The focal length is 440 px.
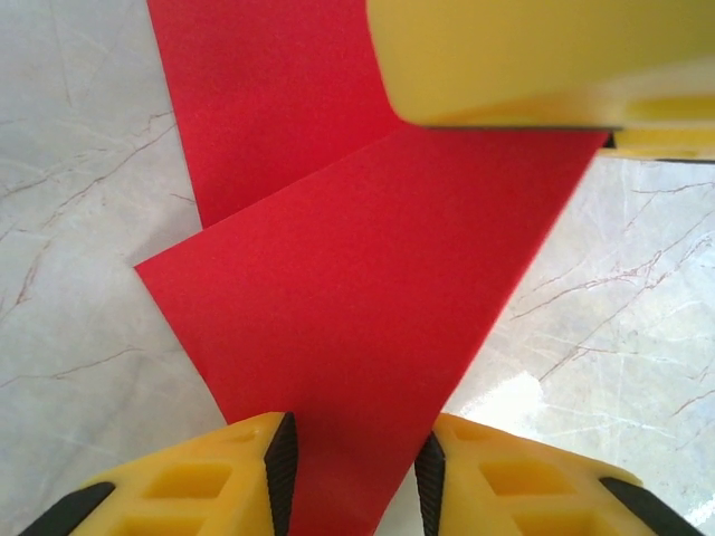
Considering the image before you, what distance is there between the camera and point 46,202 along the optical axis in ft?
0.29

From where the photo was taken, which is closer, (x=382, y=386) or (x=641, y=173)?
(x=382, y=386)

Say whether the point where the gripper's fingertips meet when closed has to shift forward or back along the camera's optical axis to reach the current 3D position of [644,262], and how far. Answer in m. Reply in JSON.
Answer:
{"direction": "forward", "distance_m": 0.026}

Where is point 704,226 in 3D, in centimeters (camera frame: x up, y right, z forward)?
(1.2, 10.1, 12.4)

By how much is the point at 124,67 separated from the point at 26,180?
0.100 feet

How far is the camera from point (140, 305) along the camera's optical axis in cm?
9.0

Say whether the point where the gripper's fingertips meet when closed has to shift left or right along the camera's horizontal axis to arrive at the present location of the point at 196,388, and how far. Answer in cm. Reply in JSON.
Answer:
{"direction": "left", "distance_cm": 3.4}

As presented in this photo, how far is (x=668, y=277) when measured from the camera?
0.12 m

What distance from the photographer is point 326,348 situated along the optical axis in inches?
3.20

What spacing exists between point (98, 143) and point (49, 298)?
3.3 cm

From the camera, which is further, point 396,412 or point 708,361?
point 708,361

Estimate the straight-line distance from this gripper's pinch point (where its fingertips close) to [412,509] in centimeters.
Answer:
2.6

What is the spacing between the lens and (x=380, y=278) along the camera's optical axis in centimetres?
7.4

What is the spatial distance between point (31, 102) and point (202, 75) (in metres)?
0.03

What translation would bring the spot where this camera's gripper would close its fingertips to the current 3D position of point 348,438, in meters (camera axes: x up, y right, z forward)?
(0.002, -0.001, -0.007)

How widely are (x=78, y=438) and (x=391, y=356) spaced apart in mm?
65

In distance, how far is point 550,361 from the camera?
11.1 cm

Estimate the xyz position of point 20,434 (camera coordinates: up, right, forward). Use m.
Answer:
(-0.032, -0.064, 0.085)

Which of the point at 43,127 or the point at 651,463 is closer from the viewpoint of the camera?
the point at 43,127

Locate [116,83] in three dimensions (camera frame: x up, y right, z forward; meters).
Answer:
(0.039, -0.049, 0.091)

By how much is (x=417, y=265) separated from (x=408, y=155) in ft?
0.06

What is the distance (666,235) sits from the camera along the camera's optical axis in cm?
12.1

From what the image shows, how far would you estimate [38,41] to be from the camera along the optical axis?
0.290ft

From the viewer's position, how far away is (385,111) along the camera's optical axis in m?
0.10

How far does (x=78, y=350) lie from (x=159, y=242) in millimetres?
27
